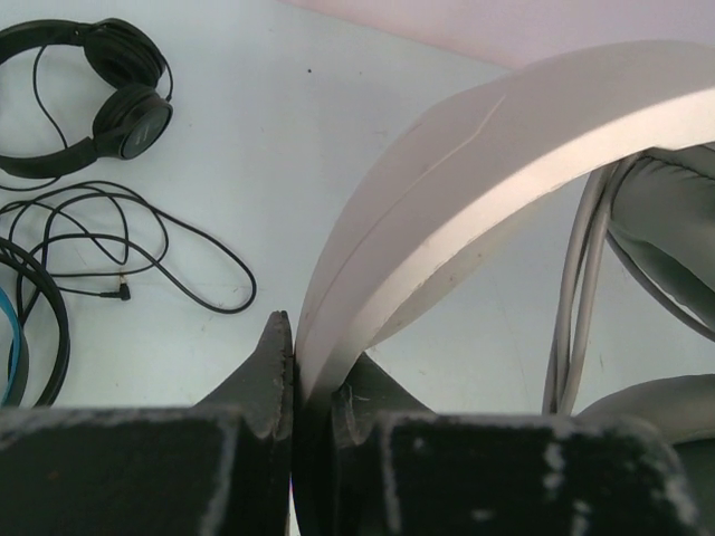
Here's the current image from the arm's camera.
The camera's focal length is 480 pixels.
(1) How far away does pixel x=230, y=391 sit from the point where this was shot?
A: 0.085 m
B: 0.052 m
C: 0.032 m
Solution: A
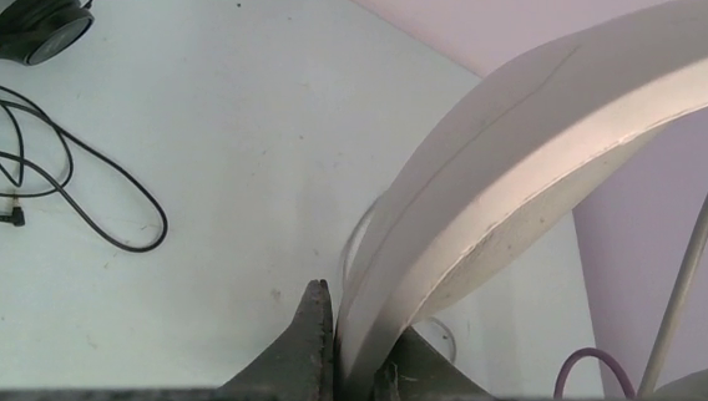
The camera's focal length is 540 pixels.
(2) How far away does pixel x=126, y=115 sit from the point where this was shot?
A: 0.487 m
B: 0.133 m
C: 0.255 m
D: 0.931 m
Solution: A
